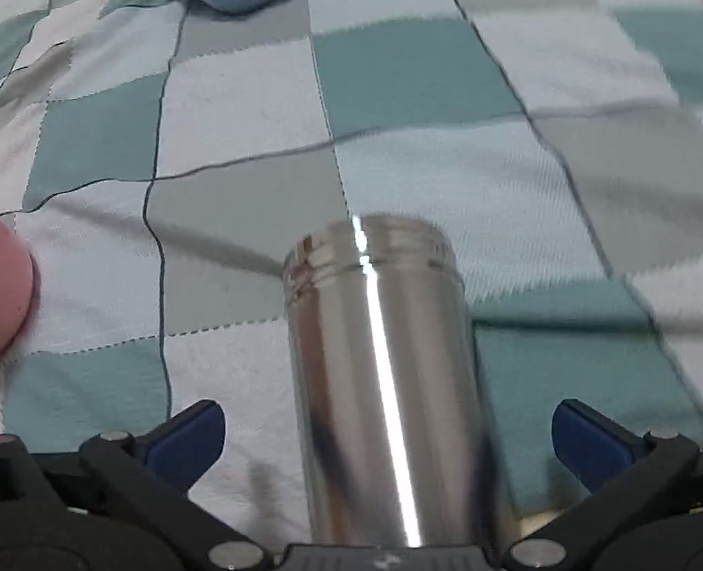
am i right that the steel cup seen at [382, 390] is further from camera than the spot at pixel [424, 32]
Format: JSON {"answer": false}
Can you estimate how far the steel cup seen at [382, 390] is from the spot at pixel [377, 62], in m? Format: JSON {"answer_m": 0.214}
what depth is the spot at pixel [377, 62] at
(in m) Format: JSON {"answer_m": 0.276}
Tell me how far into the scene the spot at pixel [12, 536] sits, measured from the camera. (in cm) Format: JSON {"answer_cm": 5.6}
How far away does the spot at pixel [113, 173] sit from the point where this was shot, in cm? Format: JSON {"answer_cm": 26.4}
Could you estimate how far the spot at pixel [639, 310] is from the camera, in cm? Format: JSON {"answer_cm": 17.9}
